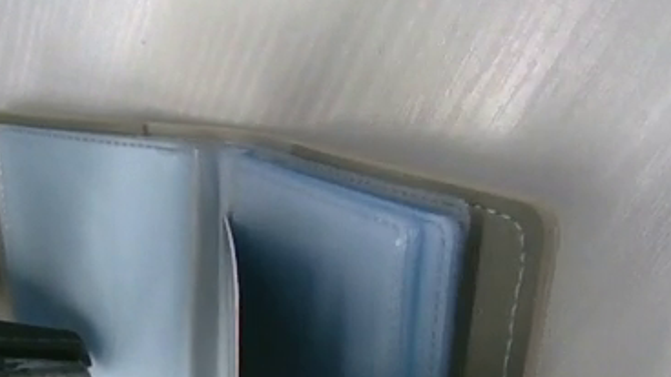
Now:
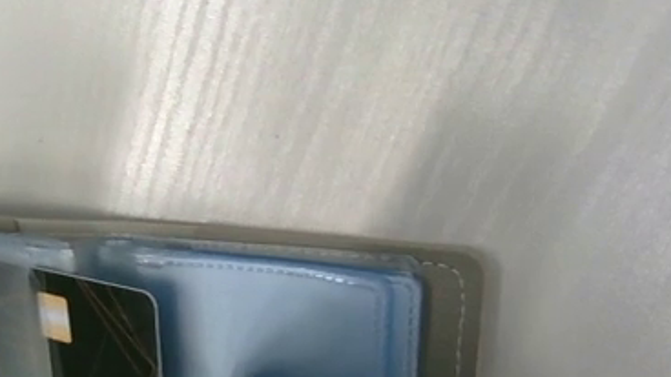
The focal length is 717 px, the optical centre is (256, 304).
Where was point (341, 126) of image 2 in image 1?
[455, 43]
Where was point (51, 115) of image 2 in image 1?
[162, 17]
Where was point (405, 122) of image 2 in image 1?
[520, 42]
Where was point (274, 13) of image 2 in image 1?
out of view
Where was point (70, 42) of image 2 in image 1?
out of view
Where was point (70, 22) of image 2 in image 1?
out of view
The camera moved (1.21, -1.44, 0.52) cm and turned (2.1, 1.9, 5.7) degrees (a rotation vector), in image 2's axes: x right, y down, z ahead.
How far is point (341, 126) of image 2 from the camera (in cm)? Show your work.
Same point in image 1: (455, 43)
Lens distortion: small
With the camera's turn undone = (455, 43) rotated by (-2.1, -1.9, -5.7) degrees = (402, 57)
Shift in y = 57 - 126 = -69 px
Pixels from centre = 57 - 304 = -247 px
Depth = (focal length * move down - pixels from centre * move ahead) / shift = (717 * (-1.44) - (-247) * 0.52) / (-69) = (-1032.48 - (-128.44)) / (-69) = -904.04 / (-69) = 13.1 cm
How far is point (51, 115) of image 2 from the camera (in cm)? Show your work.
Same point in image 1: (162, 17)
Lens distortion: small
With the camera's turn undone = (162, 17) rotated by (-2.1, -1.9, -5.7) degrees = (113, 57)
Shift in x = 113 - 51 = 62 px
Pixels from centre = 113 - 256 = -143 px
Depth = (focal length * move right - pixels from centre * move ahead) / shift = (717 * 1.21 - (-143) * 0.52) / 62 = (867.57 - (-74.36)) / 62 = 941.93 / 62 = 15.2 cm
